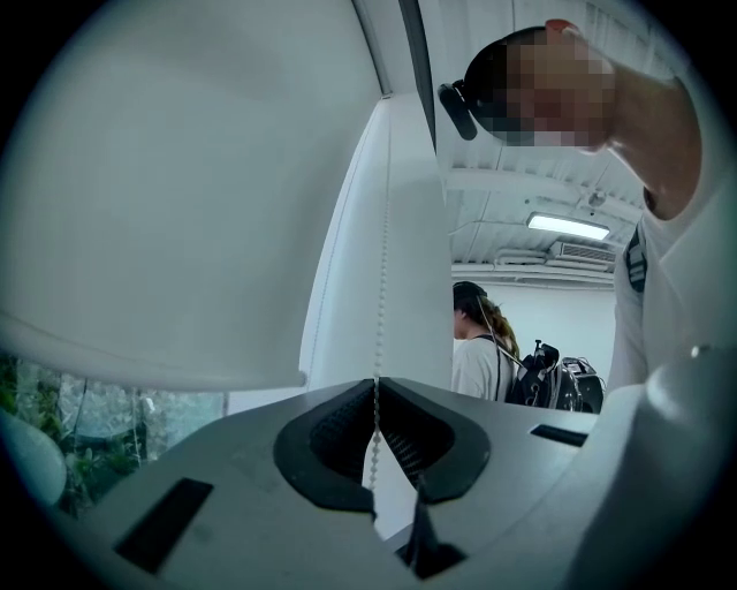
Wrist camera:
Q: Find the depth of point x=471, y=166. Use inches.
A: 50.0 in
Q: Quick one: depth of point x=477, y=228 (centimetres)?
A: 199.5 cm
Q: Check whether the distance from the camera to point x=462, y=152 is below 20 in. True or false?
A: false
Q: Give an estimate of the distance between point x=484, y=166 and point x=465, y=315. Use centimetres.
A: 158.6 cm
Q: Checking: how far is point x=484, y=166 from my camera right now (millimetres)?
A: 1227 mm
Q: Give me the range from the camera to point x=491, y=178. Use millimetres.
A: 1247 mm
